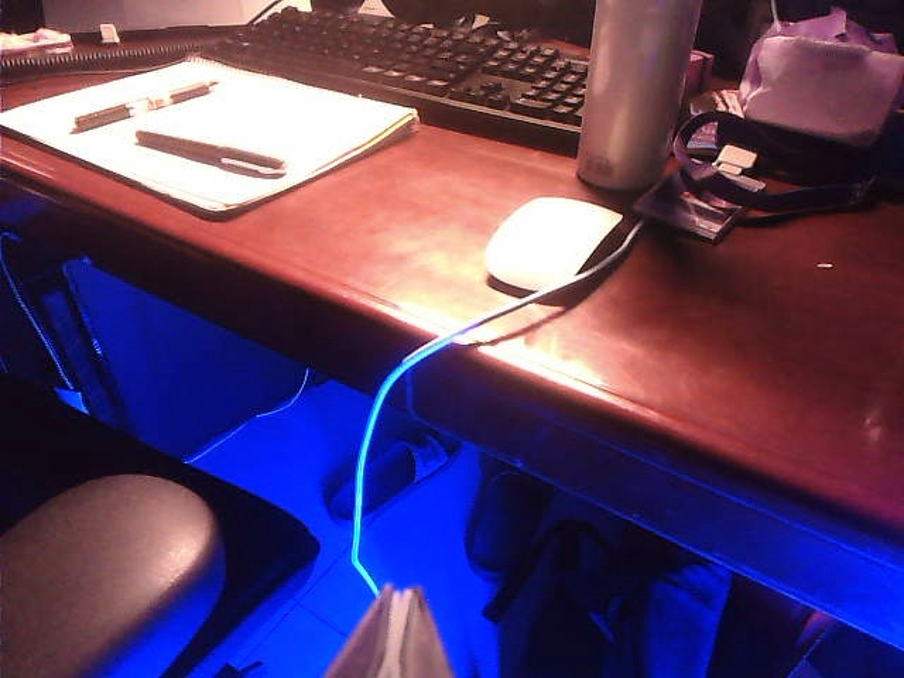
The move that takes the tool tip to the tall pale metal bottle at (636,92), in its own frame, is 12cm to the right, 2cm up and 39cm forward.
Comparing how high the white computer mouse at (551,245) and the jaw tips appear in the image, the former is higher.
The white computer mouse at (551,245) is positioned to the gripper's right.
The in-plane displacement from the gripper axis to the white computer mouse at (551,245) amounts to 6cm to the right and 5cm down.
